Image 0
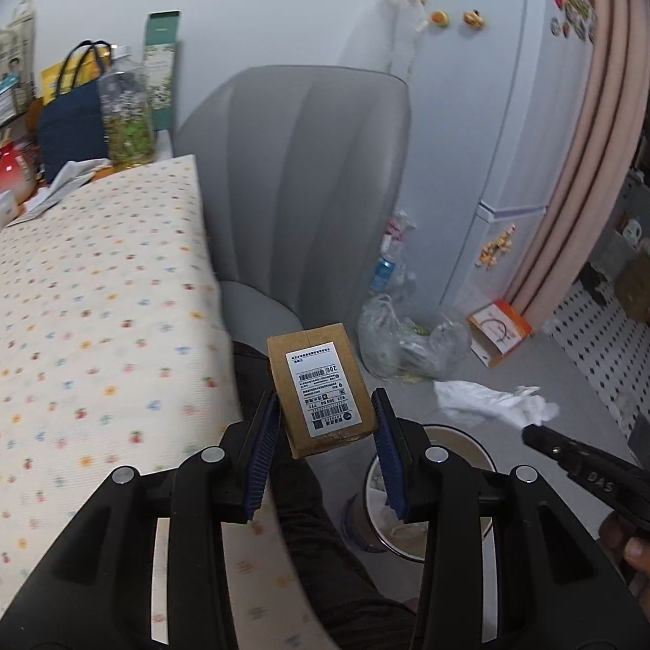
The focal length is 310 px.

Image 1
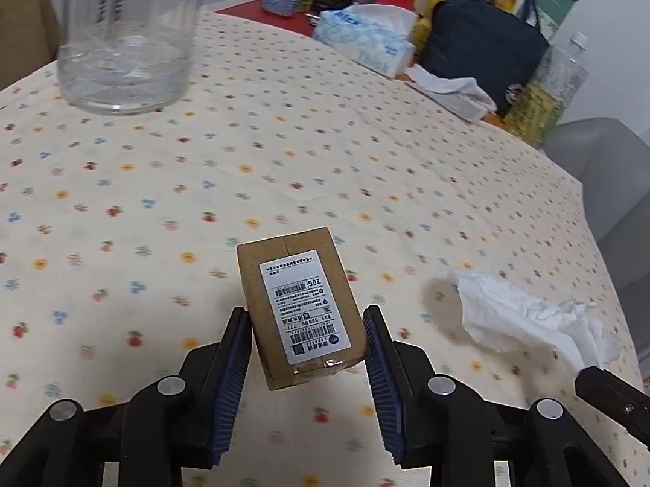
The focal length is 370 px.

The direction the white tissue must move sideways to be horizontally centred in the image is left.
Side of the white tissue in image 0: right.
